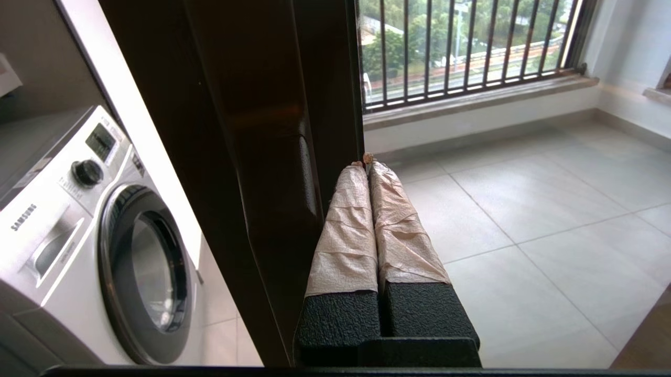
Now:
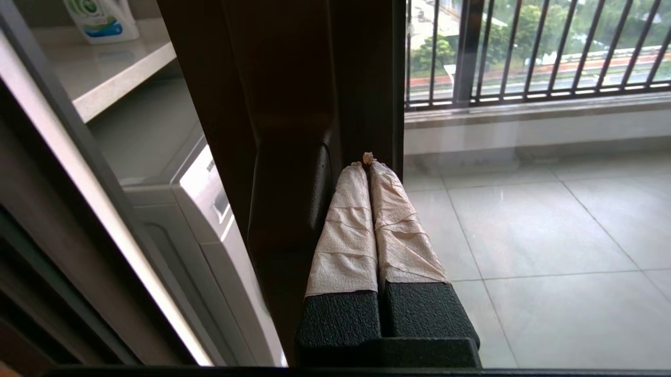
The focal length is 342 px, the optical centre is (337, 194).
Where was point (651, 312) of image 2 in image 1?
[525, 281]
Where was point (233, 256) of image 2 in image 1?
[66, 317]
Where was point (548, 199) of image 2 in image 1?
[438, 192]
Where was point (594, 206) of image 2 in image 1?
[477, 192]
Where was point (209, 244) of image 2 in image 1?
[27, 312]
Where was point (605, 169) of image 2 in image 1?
[483, 158]
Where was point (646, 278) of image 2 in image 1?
[520, 251]
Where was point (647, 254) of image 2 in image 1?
[520, 229]
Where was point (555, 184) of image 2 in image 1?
[443, 176]
